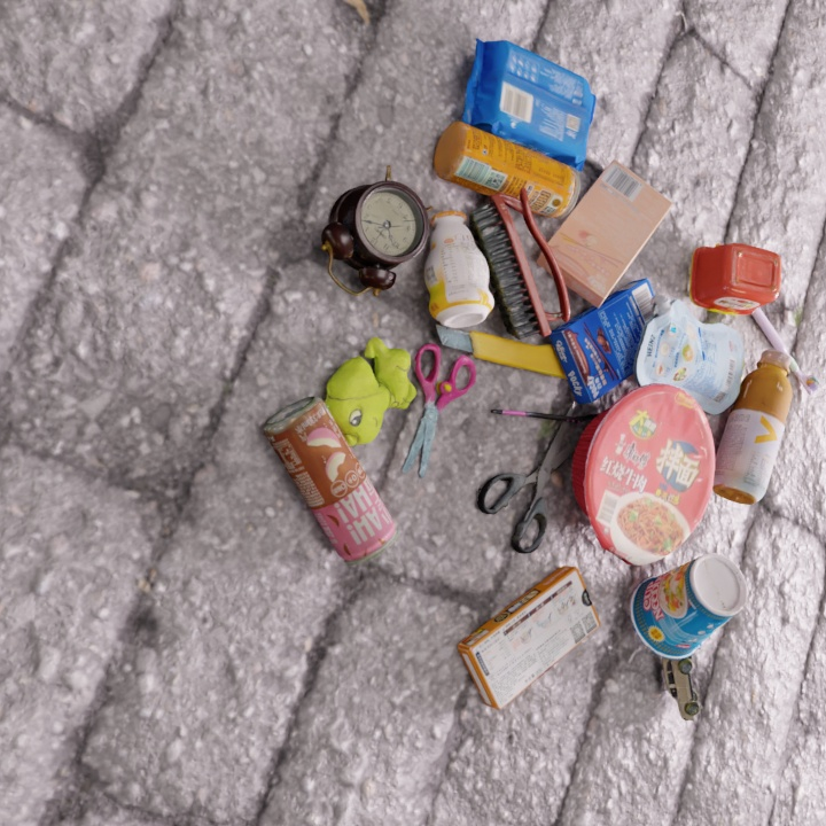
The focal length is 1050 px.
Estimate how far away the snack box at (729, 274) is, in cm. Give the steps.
Edge pixels: (689, 278), (781, 278)
Real size ≈ 10.8 cm
Size in the image = 781 − 689 = 92 px
Depth = focal length × real size / size in the image = 1050 × 10.8 / 92 = 123.3 cm
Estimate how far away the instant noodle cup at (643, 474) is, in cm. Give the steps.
Edge pixels: (643, 386), (643, 565)
Real size ≈ 19.3 cm
Size in the image = 565 − 386 = 179 px
Depth = focal length × real size / size in the image = 1050 × 19.3 / 179 = 113.2 cm
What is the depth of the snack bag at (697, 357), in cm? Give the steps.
Edge pixels: (643, 334), (744, 376)
Real size ≈ 12.4 cm
Size in the image = √((744 − 643)² + (376 − 334)²) = 109 px
Depth = focal length × real size / size in the image = 1050 × 12.4 / 109 = 119.4 cm
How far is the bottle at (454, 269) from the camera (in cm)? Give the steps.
Edge pixels: (445, 210), (466, 329)
Real size ≈ 11.6 cm
Size in the image = √((466 − 445)² + (329 − 210)²) = 121 px
Depth = focal length × real size / size in the image = 1050 × 11.6 / 121 = 100.7 cm
